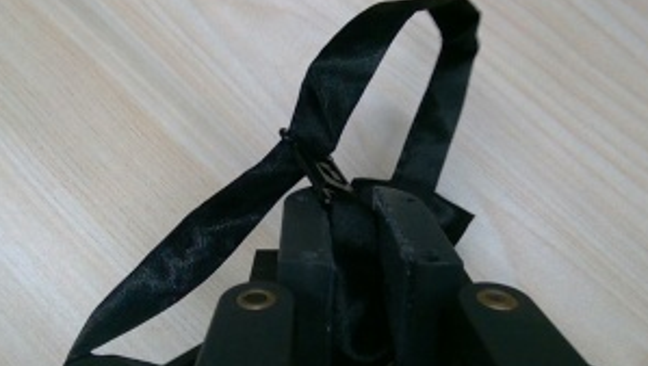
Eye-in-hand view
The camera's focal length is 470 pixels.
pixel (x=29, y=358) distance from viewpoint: 6 in.
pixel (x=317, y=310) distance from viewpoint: 3 in.
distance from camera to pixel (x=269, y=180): 5 in.
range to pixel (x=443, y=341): 3 in.
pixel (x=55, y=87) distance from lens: 8 in.
